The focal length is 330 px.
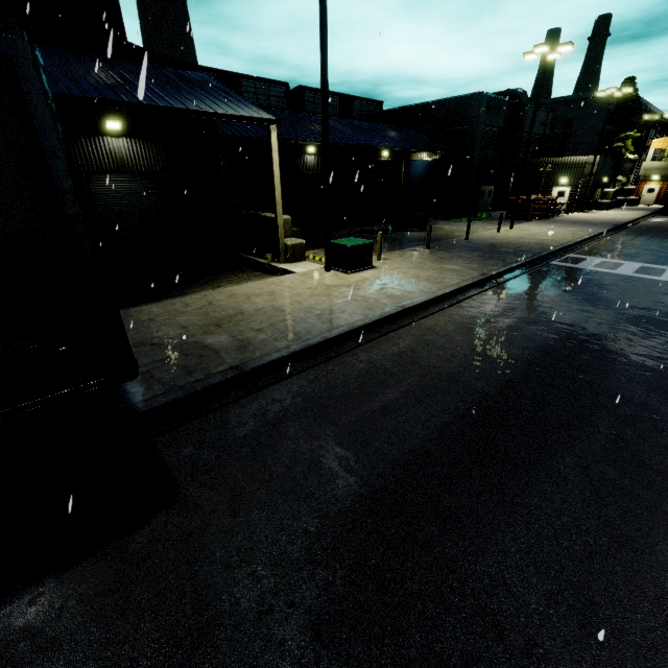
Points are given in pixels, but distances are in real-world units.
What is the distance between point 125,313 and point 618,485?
10.9 metres

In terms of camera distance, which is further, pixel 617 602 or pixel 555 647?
pixel 617 602

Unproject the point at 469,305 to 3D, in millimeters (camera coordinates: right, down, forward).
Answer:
(4173, -886, 10312)

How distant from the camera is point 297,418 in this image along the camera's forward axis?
5.55m

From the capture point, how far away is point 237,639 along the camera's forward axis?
2887 mm

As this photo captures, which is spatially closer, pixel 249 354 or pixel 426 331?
pixel 249 354

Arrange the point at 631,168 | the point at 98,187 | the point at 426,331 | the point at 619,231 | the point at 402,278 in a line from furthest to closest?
the point at 631,168, the point at 619,231, the point at 98,187, the point at 402,278, the point at 426,331

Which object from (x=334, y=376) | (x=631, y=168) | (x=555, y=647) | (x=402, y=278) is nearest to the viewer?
(x=555, y=647)

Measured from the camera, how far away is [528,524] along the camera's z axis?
3.81 metres

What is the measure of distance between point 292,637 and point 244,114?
1468cm

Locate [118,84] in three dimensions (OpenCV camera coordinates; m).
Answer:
(-7.19, -8.34, 11.14)

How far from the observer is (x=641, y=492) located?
4184mm

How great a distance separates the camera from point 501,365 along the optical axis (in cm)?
700

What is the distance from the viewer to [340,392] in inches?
243

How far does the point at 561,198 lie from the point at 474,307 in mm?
32605

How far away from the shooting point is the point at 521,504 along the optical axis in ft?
13.3

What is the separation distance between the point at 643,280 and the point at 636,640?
14.1 metres

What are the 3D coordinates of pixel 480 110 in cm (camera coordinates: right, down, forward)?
(1294, -1975, 2947)

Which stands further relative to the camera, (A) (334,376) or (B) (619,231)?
(B) (619,231)

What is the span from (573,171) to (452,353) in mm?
35868

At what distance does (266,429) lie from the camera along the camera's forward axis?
5.30m

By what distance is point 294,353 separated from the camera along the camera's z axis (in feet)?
23.2

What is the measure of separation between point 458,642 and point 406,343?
224 inches
